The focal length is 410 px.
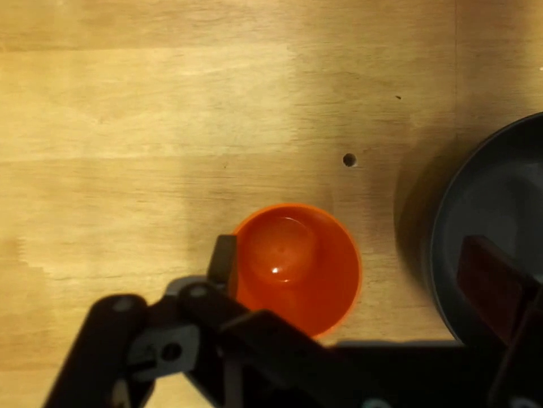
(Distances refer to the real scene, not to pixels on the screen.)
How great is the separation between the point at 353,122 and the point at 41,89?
0.742ft

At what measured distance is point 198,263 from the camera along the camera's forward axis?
0.31 m

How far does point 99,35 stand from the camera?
11.77 inches

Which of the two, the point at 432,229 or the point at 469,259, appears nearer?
the point at 469,259

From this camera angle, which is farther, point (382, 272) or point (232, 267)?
point (382, 272)

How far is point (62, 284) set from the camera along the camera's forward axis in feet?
1.01

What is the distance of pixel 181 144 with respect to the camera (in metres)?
0.30

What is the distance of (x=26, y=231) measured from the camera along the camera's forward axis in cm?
30.4

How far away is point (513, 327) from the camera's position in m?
0.13

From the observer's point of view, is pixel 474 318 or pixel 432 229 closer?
pixel 432 229

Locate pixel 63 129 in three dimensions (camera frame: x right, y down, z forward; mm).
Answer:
(-151, -54, 301)

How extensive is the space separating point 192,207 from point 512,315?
0.22 m

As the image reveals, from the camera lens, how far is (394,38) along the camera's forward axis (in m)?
0.30

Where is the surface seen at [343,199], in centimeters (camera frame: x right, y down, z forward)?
(5.3, -0.4, 30.6)

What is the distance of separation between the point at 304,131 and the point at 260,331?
22.9 centimetres

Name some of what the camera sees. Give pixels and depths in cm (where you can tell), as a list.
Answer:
- cup (299,264)
- bowl (526,198): 30.4 cm

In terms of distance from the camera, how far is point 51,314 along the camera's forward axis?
0.31 m

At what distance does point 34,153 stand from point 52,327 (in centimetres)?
12.8
